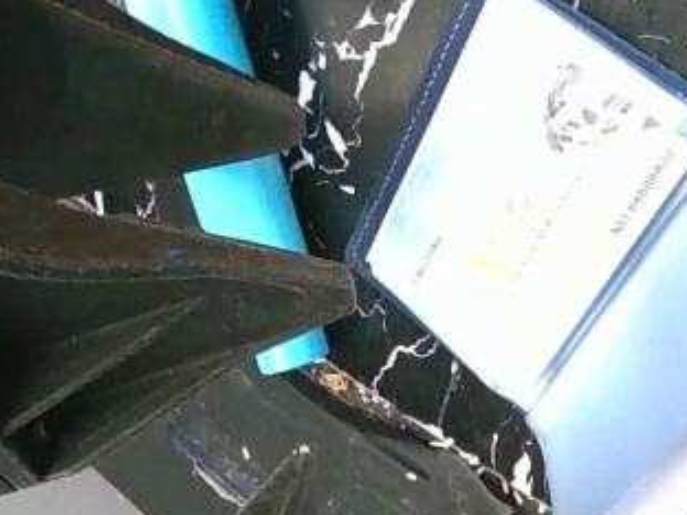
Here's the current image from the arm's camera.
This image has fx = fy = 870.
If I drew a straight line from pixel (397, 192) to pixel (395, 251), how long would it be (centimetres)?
Close to 1.8 cm.

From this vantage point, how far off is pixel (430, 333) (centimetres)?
Roughly 27.8 cm.

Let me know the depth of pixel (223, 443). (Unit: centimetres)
It's about 36.9 cm away.

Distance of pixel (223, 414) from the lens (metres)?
It's about 0.365 m away.

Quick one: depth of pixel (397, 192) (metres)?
The depth is 0.264 m.

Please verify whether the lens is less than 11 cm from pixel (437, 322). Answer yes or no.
no

